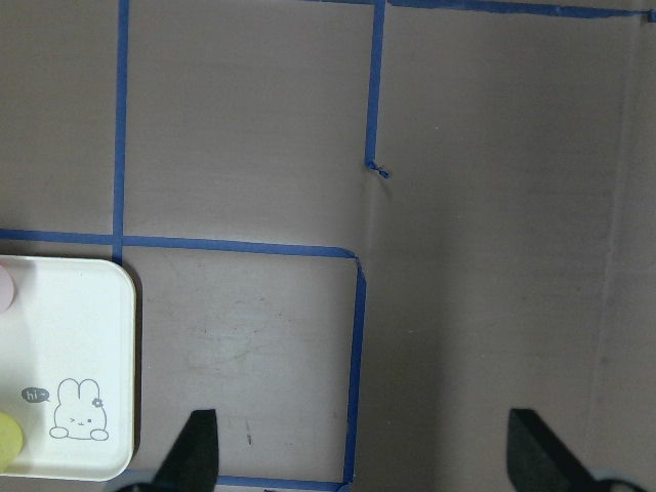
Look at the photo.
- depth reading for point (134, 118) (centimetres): 45
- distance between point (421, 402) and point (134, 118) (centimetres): 39
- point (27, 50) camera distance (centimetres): 44
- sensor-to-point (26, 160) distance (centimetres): 45
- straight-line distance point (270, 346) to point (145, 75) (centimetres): 29
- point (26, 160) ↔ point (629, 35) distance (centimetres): 58
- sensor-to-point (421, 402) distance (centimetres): 47
